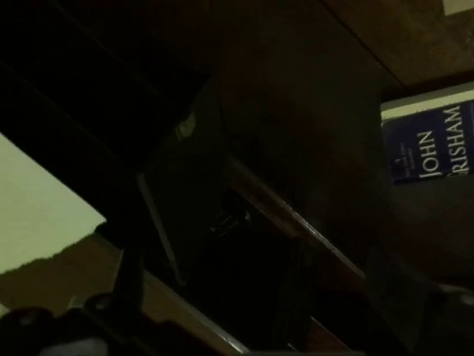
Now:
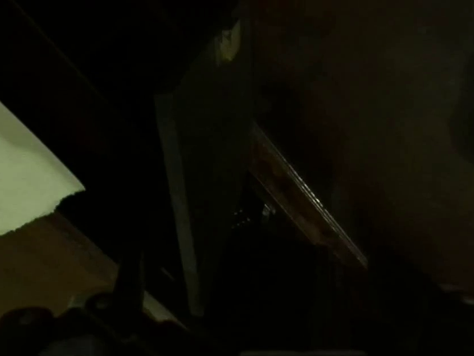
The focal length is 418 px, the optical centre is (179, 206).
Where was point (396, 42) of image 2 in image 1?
[312, 98]
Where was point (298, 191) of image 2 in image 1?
[271, 200]
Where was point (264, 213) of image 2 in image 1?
[247, 218]
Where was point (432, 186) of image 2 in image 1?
[363, 190]
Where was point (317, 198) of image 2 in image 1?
[287, 204]
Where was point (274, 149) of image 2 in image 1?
[249, 172]
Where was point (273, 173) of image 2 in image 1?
[251, 188]
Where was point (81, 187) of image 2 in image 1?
[104, 220]
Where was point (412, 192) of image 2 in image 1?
[351, 195]
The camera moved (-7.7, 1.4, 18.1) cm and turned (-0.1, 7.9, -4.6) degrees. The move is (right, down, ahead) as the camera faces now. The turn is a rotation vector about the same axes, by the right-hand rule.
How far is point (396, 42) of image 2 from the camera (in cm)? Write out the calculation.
In image 1: (312, 98)
Lens distortion: small
Corrected for the turn = (312, 98) rotated by (0.1, -7.9, 4.6) degrees = (259, 109)
Parallax in x = 259 - 396 = -137 px
Pixels from centre = 259 - 179 = 80 px
Depth = (focal length * move right - pixels from centre * move ahead) / parallax = (418 * (-7.7) - 80 * 18.1) / (-137) = (-3218.6 - 1448) / (-137) = -4666.6 / (-137) = 34.1 cm
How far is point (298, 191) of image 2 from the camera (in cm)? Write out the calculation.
In image 1: (271, 200)
Lens distortion: small
Corrected for the turn = (271, 200) rotated by (0.1, -7.9, 4.6) degrees = (212, 204)
Parallax in x = 212 - 298 = -86 px
Pixels from centre = 212 - 179 = 33 px
Depth = (focal length * move right - pixels from centre * move ahead) / parallax = (418 * (-7.7) - 33 * 18.1) / (-86) = (-3218.6 - 597.3) / (-86) = -3815.9 / (-86) = 44.4 cm
